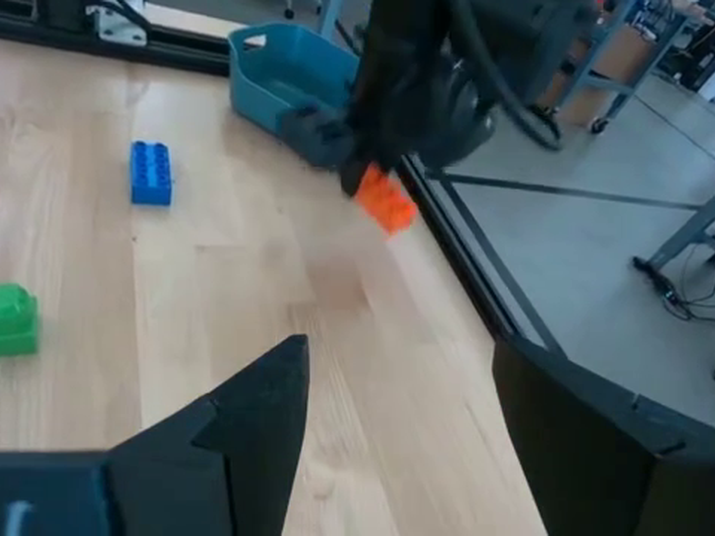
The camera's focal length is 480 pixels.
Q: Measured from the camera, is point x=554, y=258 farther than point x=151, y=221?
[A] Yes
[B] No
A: [A] Yes
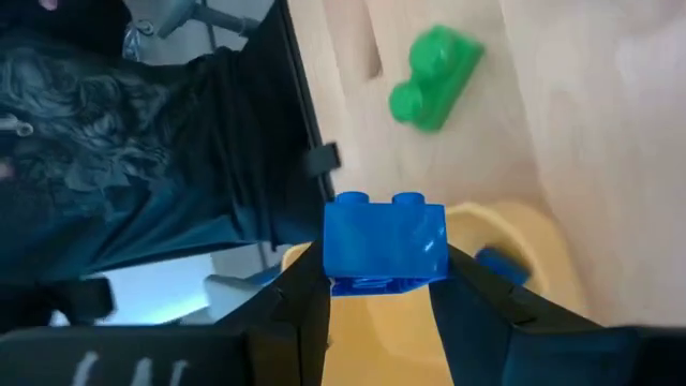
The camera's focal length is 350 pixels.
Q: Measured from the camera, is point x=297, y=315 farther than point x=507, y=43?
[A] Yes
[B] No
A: [B] No
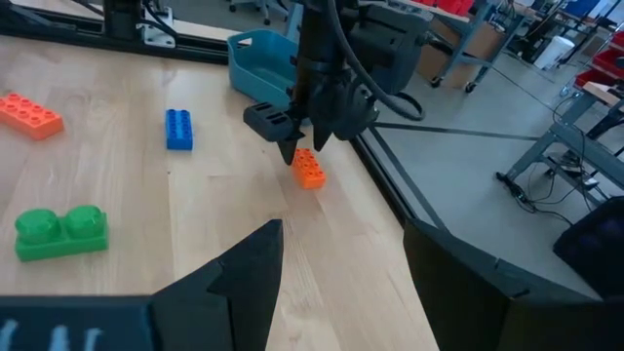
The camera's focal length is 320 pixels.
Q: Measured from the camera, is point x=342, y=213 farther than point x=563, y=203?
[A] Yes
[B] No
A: [B] No
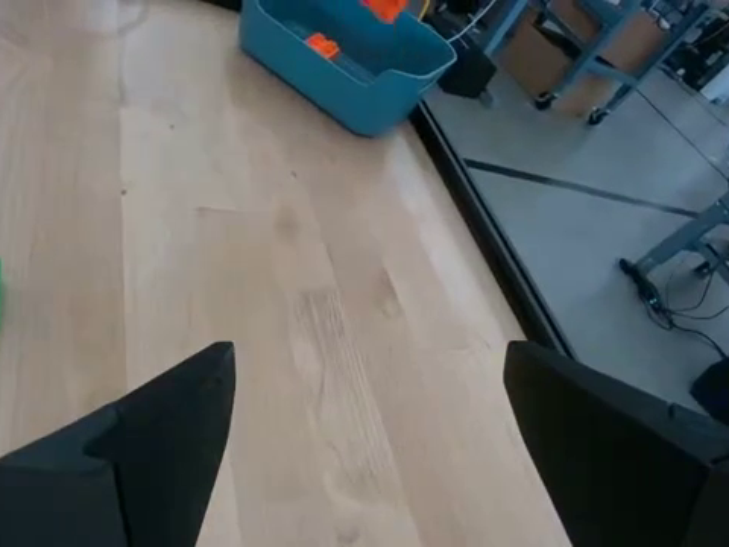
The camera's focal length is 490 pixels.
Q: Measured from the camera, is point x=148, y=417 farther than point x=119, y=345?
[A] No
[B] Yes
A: [A] No
